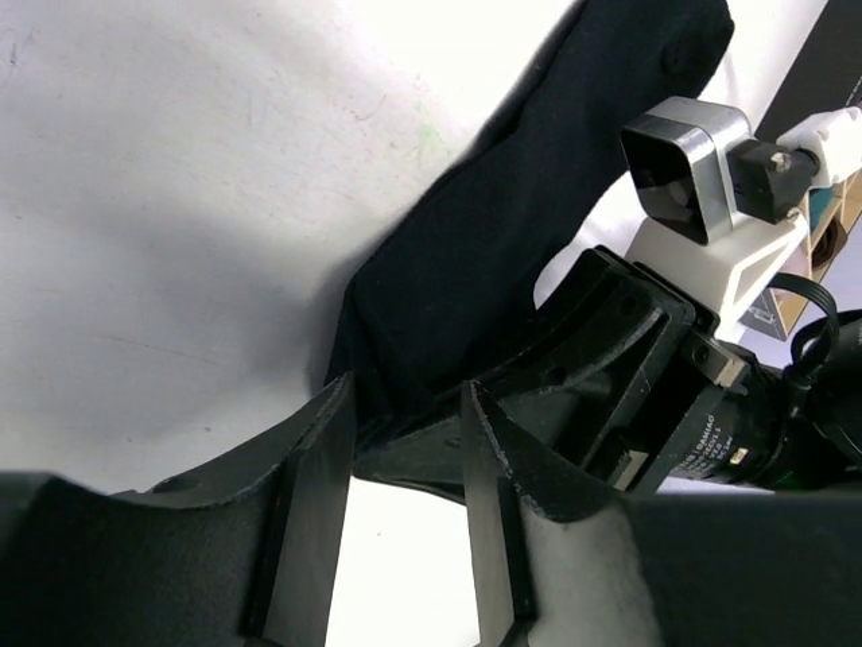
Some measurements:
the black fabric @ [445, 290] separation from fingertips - 6.3 cm
